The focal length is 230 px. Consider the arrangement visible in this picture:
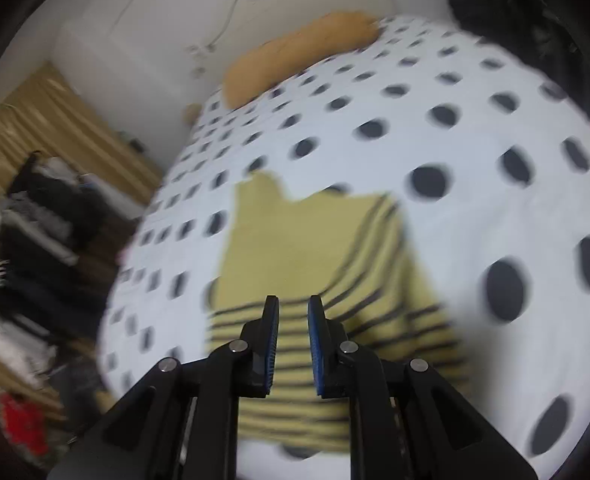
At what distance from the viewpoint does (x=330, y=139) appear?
41.1 centimetres

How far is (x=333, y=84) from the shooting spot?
56.3cm

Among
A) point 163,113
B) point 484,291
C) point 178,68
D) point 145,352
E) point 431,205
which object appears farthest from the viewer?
point 163,113

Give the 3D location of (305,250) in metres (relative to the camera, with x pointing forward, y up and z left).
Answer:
(0.299, -0.013, -0.013)

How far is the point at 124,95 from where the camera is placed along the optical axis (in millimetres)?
1329

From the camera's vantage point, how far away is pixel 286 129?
0.54 m

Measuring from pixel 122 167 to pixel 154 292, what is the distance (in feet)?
5.79

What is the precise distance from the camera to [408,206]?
25.3 cm

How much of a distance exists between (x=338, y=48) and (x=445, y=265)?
935 millimetres

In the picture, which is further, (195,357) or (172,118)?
(172,118)

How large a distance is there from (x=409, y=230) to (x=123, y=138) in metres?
2.52

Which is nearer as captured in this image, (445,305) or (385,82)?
(445,305)

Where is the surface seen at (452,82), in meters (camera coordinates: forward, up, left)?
(0.311, 0.328, -0.328)

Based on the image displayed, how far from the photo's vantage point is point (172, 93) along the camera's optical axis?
152.4cm

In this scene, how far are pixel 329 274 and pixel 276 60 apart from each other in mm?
998

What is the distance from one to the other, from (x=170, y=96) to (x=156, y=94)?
143 mm

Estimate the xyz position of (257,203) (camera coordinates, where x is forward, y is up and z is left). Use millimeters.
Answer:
(419, 67, 69)

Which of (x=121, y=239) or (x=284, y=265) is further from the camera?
(x=121, y=239)

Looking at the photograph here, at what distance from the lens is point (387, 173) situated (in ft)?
0.97

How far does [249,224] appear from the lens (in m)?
0.40

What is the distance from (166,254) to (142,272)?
14.3cm

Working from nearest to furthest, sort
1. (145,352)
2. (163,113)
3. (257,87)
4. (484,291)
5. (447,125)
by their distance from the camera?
1. (484,291)
2. (447,125)
3. (145,352)
4. (257,87)
5. (163,113)

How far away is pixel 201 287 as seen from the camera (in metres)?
0.41
